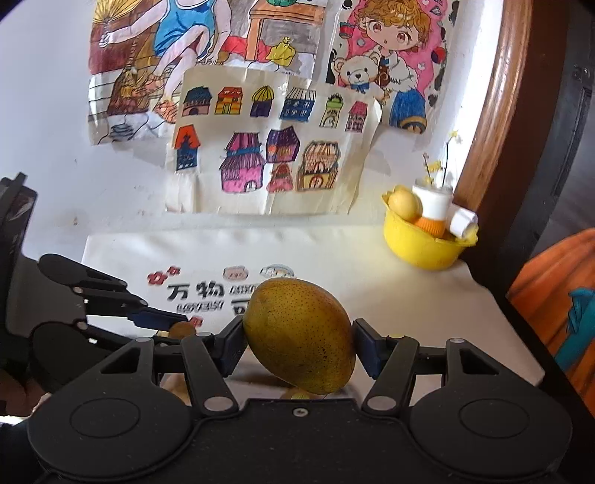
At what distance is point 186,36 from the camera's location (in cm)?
29.4

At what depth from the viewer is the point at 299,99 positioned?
416 mm

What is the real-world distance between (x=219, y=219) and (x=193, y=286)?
0.164m

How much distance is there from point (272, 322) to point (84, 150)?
1.549 feet

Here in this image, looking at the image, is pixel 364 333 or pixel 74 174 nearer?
pixel 364 333

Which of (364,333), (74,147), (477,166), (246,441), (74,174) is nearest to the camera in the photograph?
(246,441)

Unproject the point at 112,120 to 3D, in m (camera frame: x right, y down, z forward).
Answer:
(-0.304, -0.220, 0.334)

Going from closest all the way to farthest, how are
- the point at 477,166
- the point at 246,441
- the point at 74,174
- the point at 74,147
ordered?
the point at 246,441
the point at 74,147
the point at 74,174
the point at 477,166

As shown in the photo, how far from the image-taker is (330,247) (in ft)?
1.762

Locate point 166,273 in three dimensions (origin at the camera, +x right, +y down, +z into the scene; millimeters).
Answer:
(-210, 26, 403)

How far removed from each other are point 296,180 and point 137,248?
12.41 inches

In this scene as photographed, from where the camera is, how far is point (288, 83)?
1.274ft

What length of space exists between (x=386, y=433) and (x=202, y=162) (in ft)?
1.556

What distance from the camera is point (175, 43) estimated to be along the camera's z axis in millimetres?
296

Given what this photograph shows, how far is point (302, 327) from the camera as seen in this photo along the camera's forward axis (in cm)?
11.3

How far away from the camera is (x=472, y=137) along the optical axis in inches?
19.22

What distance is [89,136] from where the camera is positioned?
0.328 meters

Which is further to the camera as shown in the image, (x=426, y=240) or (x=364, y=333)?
(x=426, y=240)

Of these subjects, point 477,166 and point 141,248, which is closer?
point 141,248

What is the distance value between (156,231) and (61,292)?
35.9cm

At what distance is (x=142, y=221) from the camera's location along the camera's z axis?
0.466m

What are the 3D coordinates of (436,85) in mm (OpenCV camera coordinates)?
(286, -362, 456)

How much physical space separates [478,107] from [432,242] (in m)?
0.340
